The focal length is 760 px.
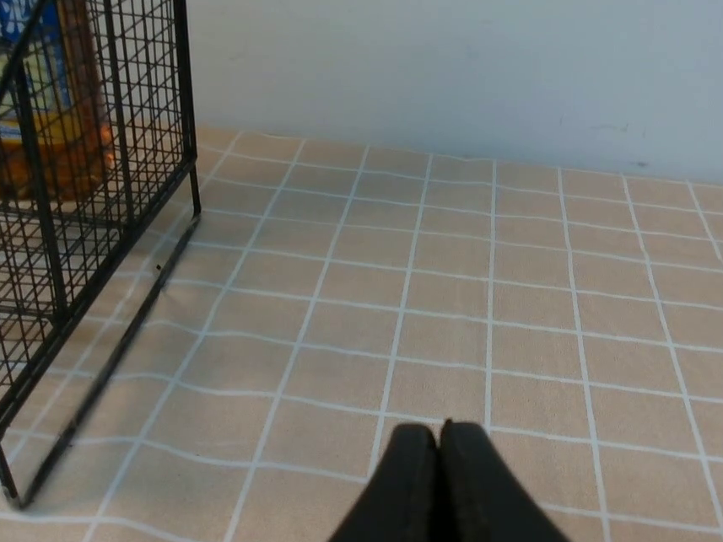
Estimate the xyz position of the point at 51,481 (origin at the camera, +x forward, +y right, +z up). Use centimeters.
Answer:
(30.3, -11.9, -8.1)

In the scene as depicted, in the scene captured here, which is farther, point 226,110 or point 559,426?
point 226,110

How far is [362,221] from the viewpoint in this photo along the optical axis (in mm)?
477

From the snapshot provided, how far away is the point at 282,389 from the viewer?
35.0 centimetres

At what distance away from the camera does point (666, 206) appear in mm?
498

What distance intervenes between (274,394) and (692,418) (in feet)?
0.619

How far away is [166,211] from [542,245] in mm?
230

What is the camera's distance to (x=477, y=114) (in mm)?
580

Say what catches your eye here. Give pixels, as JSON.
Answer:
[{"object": "rack", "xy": [18, 244]}]

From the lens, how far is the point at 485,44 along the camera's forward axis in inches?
21.63

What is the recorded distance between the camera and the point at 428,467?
0.321ft

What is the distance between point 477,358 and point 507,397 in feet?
0.096

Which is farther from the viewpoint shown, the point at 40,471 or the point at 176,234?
the point at 176,234

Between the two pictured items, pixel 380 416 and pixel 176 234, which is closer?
pixel 380 416

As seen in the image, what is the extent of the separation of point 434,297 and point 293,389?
0.330 ft

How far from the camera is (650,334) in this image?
386mm

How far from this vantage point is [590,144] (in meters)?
0.581

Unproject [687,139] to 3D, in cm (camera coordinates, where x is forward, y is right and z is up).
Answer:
(56.8, 24.7, 10.0)
